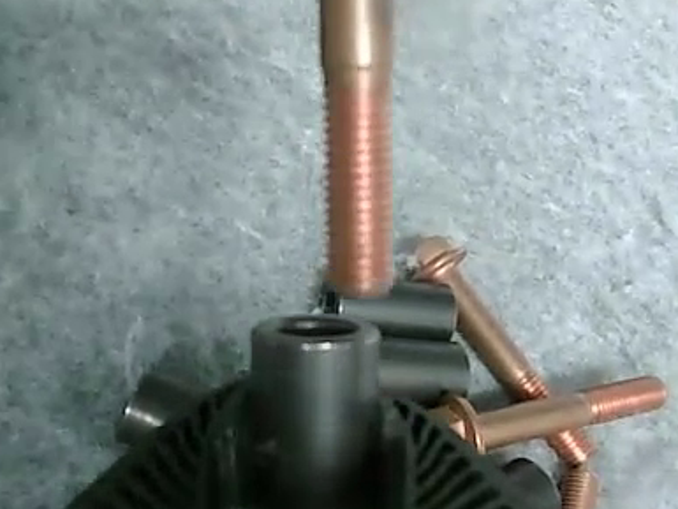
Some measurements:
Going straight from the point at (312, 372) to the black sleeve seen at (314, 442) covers 0.4 inches.
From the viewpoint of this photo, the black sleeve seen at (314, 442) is 4.4 inches away.
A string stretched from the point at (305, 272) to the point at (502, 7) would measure 7.3 inches.
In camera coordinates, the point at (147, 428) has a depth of 6.5 inches.
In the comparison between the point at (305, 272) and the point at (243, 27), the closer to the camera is the point at (305, 272).
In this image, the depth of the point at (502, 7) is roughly 13.6 inches.
